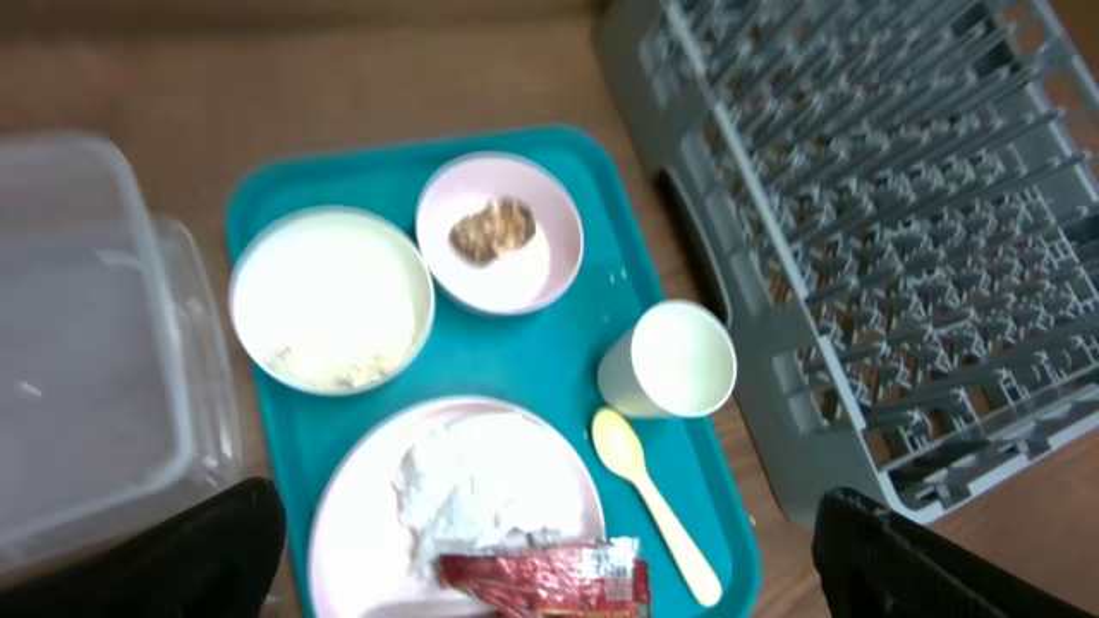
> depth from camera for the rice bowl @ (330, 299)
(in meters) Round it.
0.38m.
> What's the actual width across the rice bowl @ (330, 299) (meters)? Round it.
0.12m.
